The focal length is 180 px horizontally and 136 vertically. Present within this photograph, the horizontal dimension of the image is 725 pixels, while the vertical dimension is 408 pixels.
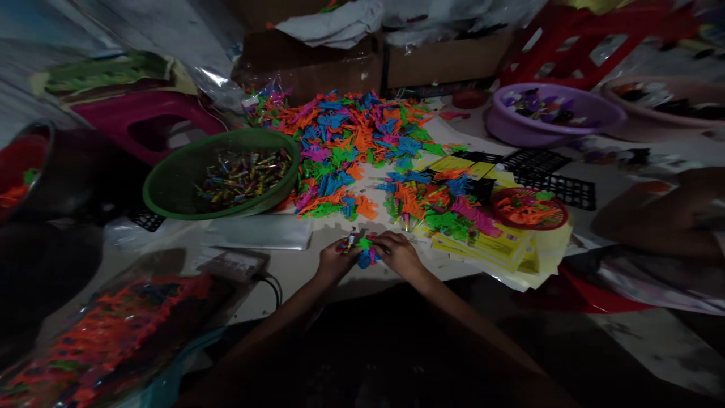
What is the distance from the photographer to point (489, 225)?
414mm

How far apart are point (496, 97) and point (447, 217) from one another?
1.765 ft

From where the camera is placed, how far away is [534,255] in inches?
14.99

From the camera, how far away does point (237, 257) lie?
1.330 ft

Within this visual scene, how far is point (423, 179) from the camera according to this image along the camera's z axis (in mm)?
490

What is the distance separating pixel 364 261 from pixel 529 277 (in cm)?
33.1

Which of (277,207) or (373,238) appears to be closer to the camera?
(373,238)

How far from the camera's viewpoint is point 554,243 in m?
0.393

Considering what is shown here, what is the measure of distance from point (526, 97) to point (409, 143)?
46.0 centimetres

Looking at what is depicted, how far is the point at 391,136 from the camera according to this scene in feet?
1.893

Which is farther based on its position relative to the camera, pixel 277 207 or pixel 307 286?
pixel 277 207

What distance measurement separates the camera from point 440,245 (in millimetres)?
410

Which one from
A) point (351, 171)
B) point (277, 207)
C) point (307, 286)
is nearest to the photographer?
point (307, 286)

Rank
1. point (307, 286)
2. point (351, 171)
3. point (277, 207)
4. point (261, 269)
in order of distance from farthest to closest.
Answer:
point (351, 171), point (277, 207), point (261, 269), point (307, 286)

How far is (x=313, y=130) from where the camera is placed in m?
0.514

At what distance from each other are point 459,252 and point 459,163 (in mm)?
333

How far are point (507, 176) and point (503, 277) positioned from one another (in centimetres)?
35.7

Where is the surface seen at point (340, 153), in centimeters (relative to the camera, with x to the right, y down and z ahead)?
(-4.1, -18.9, 50.6)

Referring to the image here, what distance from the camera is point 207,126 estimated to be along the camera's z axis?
0.559 meters

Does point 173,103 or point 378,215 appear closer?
point 378,215

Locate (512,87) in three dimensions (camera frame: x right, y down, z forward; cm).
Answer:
(51.1, -49.8, 57.8)

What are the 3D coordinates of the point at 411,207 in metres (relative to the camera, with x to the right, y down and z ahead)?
(0.136, 0.010, 0.426)

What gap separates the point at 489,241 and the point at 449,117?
2.101ft
